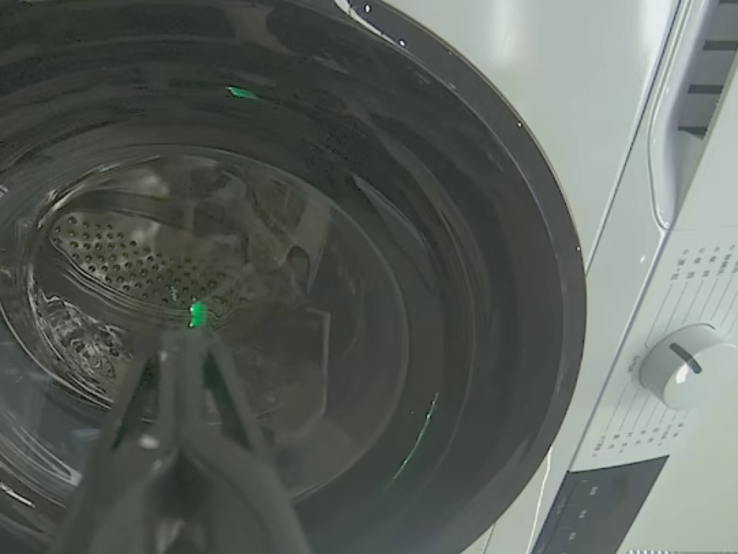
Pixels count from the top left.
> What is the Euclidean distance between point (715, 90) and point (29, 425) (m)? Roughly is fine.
Around 0.49 metres, point to point.
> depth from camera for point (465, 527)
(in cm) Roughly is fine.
Looks like 49 centimetres.
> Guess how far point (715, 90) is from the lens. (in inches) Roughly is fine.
It's 17 inches away.
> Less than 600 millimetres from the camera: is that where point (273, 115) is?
Yes
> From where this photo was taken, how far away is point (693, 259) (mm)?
About 489 millimetres from the camera.
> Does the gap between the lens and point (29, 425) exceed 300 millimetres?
Yes
